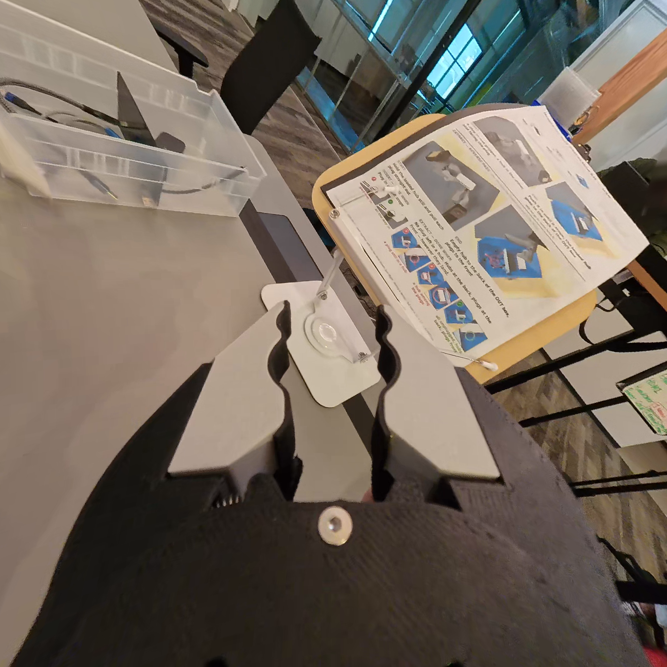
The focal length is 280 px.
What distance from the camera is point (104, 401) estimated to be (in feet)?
0.89

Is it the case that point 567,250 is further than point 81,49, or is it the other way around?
point 81,49

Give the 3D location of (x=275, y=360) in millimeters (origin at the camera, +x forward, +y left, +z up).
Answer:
(98, 20, -9)

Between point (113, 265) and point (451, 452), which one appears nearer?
point (451, 452)

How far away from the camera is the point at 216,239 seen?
46.0cm

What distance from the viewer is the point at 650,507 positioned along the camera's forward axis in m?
3.24

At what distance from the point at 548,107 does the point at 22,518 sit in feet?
5.88

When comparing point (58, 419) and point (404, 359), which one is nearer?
point (404, 359)

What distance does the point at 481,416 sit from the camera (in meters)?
0.08

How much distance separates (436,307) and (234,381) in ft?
0.97

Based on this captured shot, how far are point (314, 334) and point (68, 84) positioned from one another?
499 millimetres

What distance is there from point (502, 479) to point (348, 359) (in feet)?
1.39

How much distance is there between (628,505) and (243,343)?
457.6 cm

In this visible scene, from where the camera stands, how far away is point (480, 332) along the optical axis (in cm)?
32.4

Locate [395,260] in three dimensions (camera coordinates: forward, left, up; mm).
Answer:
(349, -77, 91)

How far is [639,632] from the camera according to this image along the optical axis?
1888 millimetres

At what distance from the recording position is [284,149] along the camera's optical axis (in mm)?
2556

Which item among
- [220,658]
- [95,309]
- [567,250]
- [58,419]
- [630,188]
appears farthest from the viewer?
[630,188]

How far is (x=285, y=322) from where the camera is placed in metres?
0.12

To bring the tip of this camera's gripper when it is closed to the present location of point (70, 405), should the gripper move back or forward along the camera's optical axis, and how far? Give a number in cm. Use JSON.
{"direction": "forward", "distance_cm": 10.3}

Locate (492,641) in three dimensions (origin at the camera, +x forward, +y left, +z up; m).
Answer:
(0.038, -0.022, -0.042)

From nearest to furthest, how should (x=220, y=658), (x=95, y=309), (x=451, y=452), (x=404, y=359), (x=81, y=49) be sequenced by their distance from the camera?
(x=220, y=658) → (x=451, y=452) → (x=404, y=359) → (x=95, y=309) → (x=81, y=49)

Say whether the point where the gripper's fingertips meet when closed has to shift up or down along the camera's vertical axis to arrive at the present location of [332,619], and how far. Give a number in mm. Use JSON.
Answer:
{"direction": "down", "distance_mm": 55}

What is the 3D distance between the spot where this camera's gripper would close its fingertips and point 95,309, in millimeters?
304

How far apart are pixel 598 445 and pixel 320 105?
17.902 feet

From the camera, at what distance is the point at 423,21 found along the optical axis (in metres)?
4.81

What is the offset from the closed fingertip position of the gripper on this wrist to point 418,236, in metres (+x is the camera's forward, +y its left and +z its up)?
(0.202, -0.107, 0.108)
